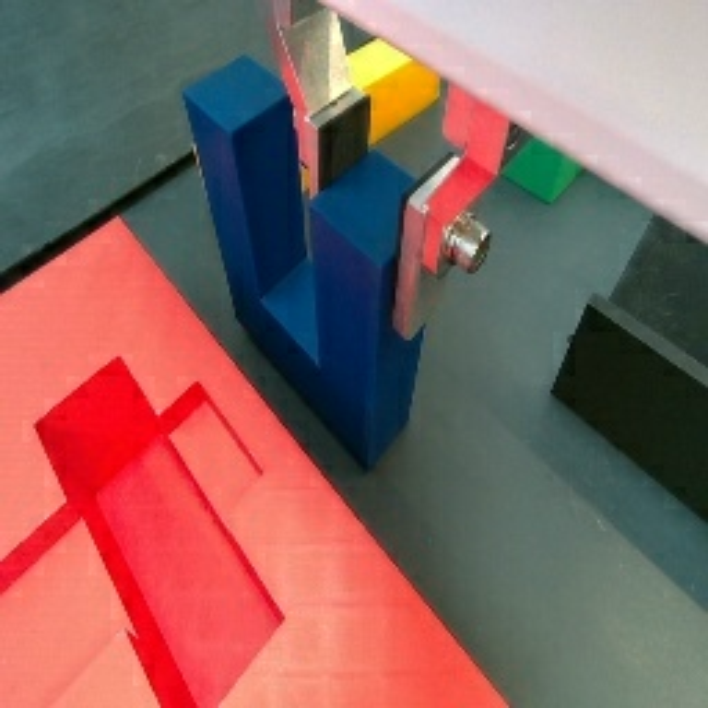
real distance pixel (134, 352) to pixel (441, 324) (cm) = 15.4
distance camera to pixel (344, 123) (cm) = 13.6
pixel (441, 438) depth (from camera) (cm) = 20.7
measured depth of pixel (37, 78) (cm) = 27.4
